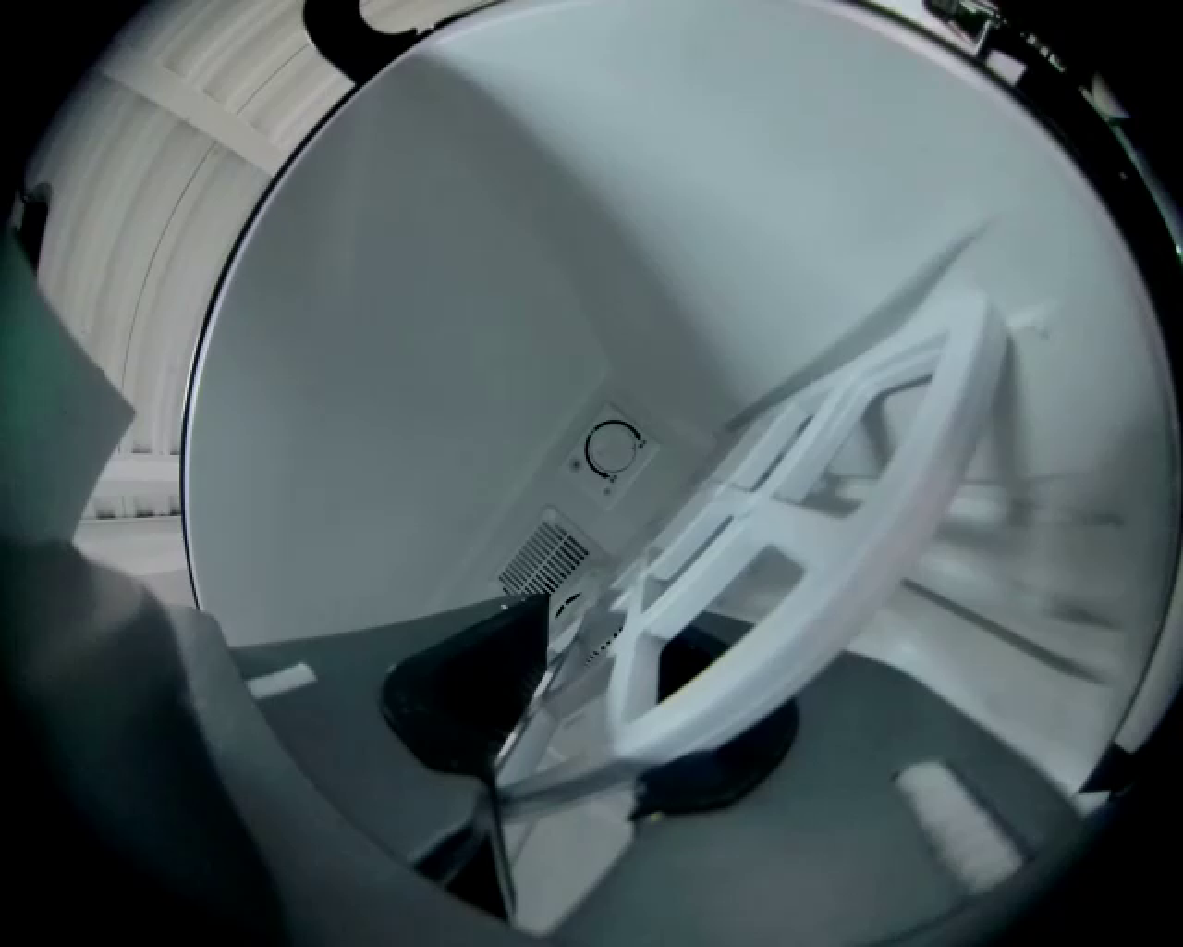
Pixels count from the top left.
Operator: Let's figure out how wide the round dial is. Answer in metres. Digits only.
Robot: 0.045
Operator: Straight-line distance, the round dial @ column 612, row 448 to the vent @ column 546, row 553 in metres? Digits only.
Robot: 0.105
